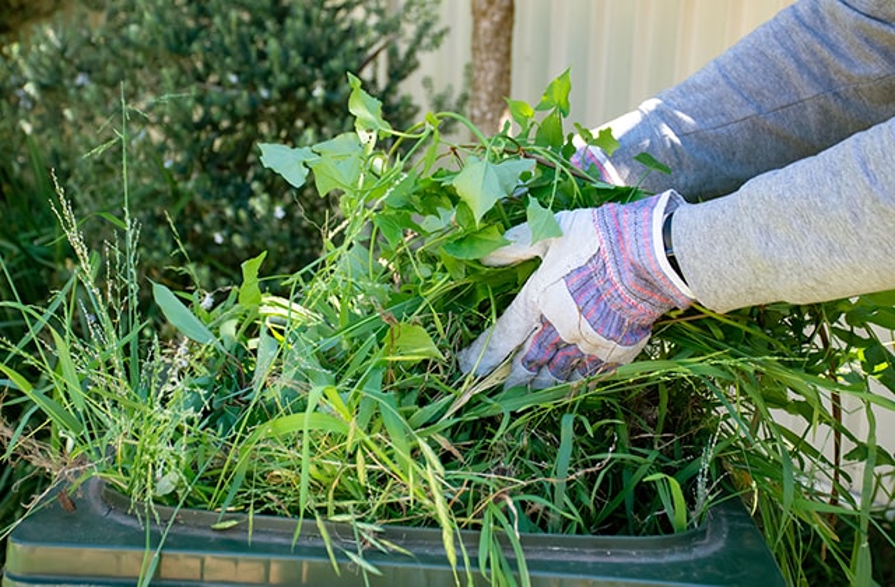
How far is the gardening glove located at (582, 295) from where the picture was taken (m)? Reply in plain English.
It's about 1.24 meters away.
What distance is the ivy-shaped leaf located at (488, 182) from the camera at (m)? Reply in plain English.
Around 1.19 meters.
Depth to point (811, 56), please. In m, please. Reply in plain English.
It's roughly 1.49 meters from the lens.
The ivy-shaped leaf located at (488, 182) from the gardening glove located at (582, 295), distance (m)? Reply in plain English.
Best guess: 0.13 meters.
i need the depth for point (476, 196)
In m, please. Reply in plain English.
Close to 1.19 meters.
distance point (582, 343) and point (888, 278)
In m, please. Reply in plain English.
Somewhere around 0.26 meters.
